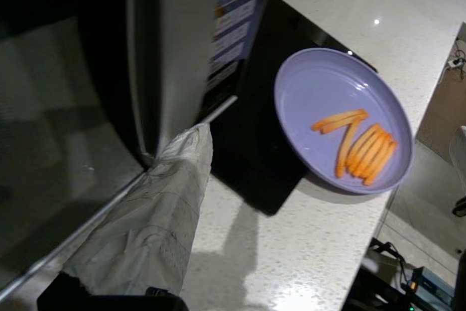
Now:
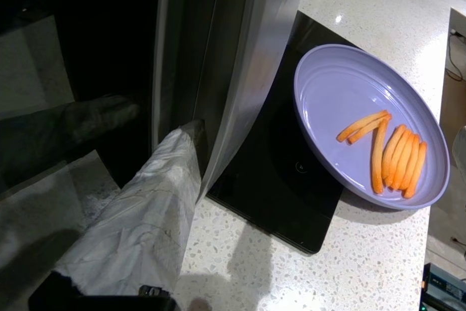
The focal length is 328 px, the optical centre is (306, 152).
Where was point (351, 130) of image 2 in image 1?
[325, 122]
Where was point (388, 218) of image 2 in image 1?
[346, 199]
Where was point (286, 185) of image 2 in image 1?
[259, 159]
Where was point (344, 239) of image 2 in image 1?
[300, 210]
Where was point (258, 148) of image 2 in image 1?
[241, 128]
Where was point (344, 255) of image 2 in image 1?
[298, 222]
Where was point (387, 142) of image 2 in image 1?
[358, 137]
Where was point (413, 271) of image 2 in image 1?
[358, 245]
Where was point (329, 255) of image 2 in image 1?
[284, 219]
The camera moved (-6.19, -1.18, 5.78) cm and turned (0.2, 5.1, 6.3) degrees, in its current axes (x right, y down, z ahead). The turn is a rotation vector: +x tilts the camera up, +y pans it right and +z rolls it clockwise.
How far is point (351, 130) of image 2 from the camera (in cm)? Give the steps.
Match in image 1: (325, 122)
Lens distortion: small
With the camera's turn undone = (325, 122) rotated by (-0.2, -5.1, -6.3) degrees = (292, 123)
Shift in x = 292 - 351 = -59 px
Pixels from centre = 292 - 306 = -14 px
Depth = (focal length × move right - pixels from centre × move ahead) / shift = (328 × (-6.19) - (-14) × 5.78) / (-59) = (-2030.32 - (-80.92)) / (-59) = -1949.4 / (-59) = 33.0 cm
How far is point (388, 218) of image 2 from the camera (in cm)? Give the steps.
Match in image 1: (346, 199)
Lens distortion: small
With the camera's turn undone = (346, 199) rotated by (-0.2, -5.1, -6.3) degrees = (322, 197)
Shift in x = 322 - 388 = -66 px
Pixels from centre = 322 - 306 = 16 px
Depth = (focal length × move right - pixels from centre × move ahead) / shift = (328 × (-6.19) - 16 × 5.78) / (-66) = (-2030.32 - 92.48) / (-66) = -2122.8 / (-66) = 32.2 cm
